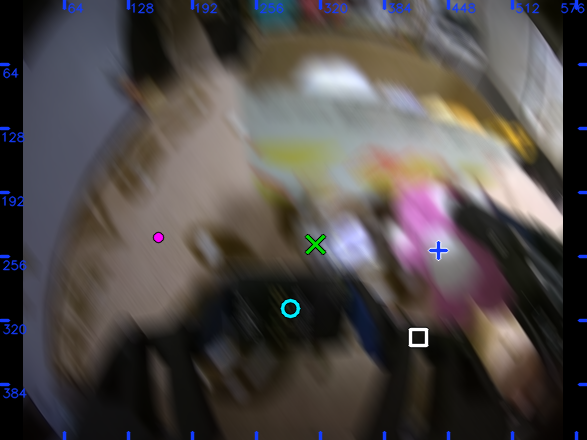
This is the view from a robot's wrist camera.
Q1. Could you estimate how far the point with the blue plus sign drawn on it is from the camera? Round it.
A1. about 0.12 m

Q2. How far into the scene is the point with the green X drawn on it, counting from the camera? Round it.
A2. about 0.18 m

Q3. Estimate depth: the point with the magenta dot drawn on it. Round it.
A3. about 0.18 m

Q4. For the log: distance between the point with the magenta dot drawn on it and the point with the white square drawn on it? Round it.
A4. about 0.22 m

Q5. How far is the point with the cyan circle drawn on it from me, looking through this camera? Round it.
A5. about 0.10 m

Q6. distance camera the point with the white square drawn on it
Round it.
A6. about 0.06 m

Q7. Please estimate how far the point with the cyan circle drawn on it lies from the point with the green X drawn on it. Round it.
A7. about 0.09 m

